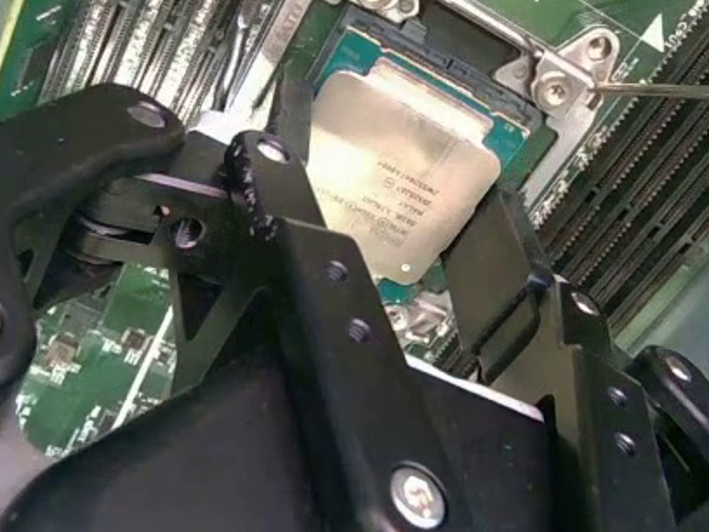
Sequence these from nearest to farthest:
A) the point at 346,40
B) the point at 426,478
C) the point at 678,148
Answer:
the point at 426,478 → the point at 346,40 → the point at 678,148

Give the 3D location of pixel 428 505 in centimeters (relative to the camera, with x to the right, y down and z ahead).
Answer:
(0.7, 2.1, 6.4)

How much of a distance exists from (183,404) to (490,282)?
80mm

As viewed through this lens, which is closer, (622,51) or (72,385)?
(622,51)

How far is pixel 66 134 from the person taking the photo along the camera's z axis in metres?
0.090

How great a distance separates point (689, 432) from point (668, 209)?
8.3cm

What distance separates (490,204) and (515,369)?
44 mm

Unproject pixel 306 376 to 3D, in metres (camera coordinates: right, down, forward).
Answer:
(-0.005, 0.011, 0.073)

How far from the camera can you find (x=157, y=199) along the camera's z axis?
0.323ft

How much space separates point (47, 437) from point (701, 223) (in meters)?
0.196

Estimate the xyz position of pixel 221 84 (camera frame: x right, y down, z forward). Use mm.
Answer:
(-30, -41, 153)

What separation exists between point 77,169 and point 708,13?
13.8 cm

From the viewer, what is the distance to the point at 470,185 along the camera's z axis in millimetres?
147

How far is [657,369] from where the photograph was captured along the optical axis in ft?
0.375

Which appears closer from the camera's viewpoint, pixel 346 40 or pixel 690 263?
pixel 346 40

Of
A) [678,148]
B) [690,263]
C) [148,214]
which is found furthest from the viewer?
[690,263]

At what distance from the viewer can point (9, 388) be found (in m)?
0.061

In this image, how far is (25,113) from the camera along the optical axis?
3.49 inches

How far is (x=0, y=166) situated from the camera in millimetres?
79

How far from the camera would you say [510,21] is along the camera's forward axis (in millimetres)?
148

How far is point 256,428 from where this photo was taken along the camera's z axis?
70 mm

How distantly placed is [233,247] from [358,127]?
0.158 feet
